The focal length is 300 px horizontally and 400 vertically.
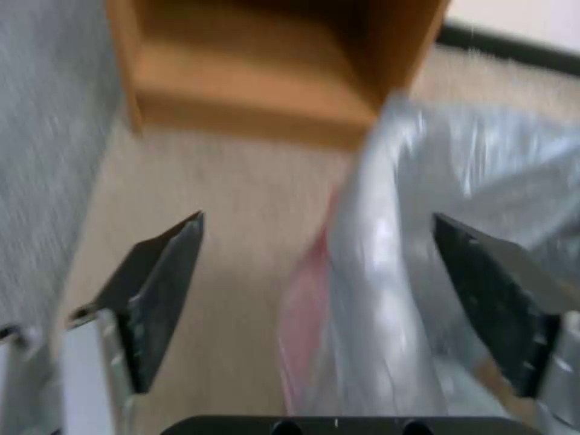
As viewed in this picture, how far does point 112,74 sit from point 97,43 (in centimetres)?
6.7

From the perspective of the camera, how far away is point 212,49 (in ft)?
1.445

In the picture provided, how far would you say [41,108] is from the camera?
0.410 meters

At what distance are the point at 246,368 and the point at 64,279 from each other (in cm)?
21.3

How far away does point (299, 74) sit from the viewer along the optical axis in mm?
462

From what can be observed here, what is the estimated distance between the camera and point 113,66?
0.479 meters

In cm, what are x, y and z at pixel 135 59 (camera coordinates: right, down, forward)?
(-20.5, -15.7, 38.9)

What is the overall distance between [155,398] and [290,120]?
1.044ft

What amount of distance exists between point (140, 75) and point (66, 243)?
0.591 feet

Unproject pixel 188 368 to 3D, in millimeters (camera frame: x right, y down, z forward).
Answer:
(-108, 121, 314)

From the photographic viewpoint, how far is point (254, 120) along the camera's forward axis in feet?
1.460

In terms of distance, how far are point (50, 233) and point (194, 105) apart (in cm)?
21.0

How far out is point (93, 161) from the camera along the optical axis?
393 millimetres

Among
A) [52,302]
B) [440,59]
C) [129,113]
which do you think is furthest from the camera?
[440,59]

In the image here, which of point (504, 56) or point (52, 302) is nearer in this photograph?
point (52, 302)

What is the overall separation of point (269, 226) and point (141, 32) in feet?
0.885

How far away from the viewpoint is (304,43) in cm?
50.2

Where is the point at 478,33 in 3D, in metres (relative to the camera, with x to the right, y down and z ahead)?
(0.490, -0.360, 0.764)

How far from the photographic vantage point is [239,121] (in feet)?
1.462

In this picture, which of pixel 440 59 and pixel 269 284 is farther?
pixel 440 59

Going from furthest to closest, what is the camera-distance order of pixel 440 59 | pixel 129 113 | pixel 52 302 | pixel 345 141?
pixel 440 59
pixel 345 141
pixel 129 113
pixel 52 302

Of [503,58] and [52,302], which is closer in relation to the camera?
[52,302]

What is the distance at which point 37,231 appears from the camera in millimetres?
338
